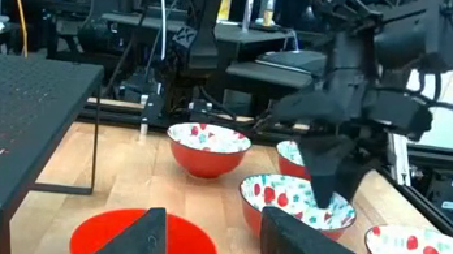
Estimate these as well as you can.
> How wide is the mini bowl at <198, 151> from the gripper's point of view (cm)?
It measures about 11cm.
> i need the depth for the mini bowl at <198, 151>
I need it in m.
That's 0.55m.
